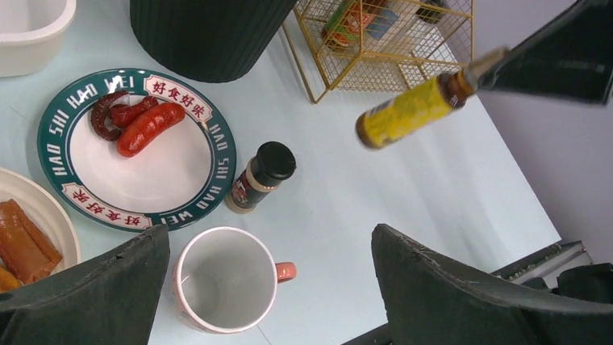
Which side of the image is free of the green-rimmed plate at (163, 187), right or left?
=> right
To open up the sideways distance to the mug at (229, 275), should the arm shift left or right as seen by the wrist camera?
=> right
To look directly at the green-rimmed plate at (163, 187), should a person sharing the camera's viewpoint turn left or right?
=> left
